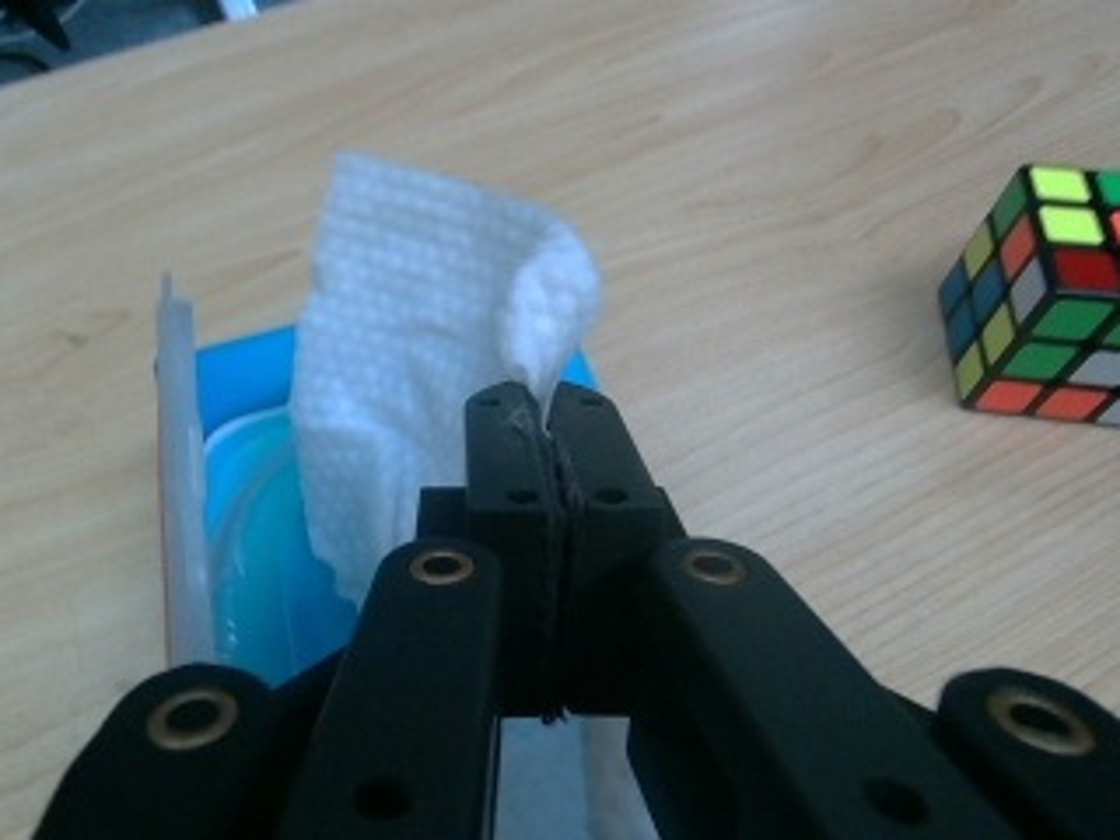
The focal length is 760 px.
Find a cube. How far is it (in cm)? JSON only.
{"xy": [1072, 288], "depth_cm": 20.7}
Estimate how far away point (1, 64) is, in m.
1.528
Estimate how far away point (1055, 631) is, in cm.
21.1
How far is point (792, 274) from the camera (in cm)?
29.1
